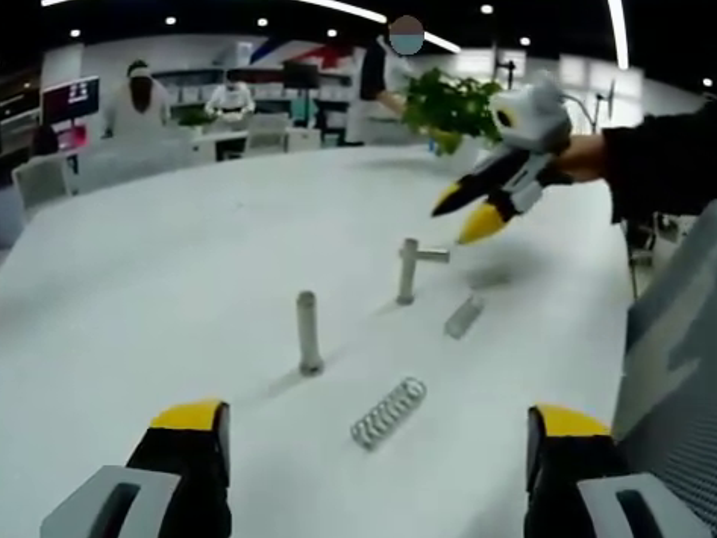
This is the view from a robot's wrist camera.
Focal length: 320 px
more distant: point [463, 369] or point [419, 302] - point [419, 302]
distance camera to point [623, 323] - 9.9 inches
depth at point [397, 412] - 7.1 inches
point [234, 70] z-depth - 143.7 inches
